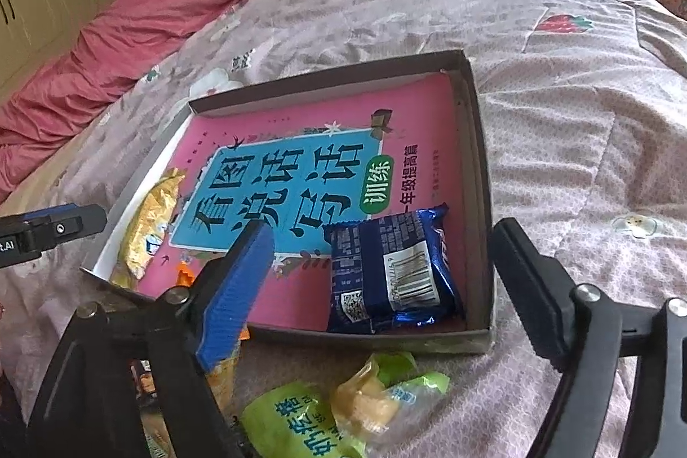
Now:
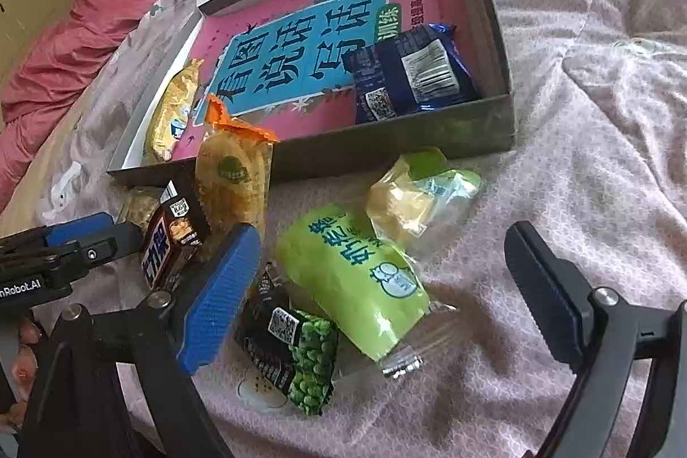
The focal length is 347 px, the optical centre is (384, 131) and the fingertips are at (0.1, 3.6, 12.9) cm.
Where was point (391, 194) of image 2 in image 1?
[356, 401]
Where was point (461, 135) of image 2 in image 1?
[434, 347]
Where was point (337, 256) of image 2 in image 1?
[301, 445]
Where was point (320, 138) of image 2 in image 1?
[292, 335]
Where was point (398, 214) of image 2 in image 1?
[361, 419]
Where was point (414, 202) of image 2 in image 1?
[378, 408]
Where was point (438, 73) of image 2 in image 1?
[419, 286]
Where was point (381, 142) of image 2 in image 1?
[353, 344]
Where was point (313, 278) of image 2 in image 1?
[276, 457]
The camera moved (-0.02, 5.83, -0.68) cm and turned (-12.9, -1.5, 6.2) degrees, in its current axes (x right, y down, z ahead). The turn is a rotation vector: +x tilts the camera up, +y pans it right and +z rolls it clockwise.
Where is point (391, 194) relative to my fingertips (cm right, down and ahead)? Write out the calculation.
In image 1: (356, 401)
Lens distortion: too large to triangulate
Depth ≈ 14.0 cm
Right of the camera = (x - centre x) · depth / focal length = (391 - 384) · 14.0 / 347 = 0.3 cm
Down from the camera = (y - centre y) · depth / focal length = (194 - 131) · 14.0 / 347 = 2.5 cm
Offset = (right, down, depth) - fingertips = (0.3, 2.5, 14.0) - (0.1, 3.6, 12.9) = (0.2, -1.1, 1.1) cm
Would the fingertips close on that exact spot? maybe
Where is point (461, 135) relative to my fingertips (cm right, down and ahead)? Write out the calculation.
In image 1: (434, 347)
Lens distortion: too large to triangulate
Depth ≈ 15.1 cm
Right of the camera = (x - centre x) · depth / focal length = (461 - 384) · 15.1 / 347 = 3.4 cm
Down from the camera = (y - centre y) · depth / focal length = (135 - 131) · 15.1 / 347 = 0.2 cm
Offset = (right, down, depth) - fingertips = (3.4, 0.2, 15.1) - (0.1, 3.6, 12.9) = (3.3, -3.4, 2.2) cm
Would the fingertips close on that exact spot? no
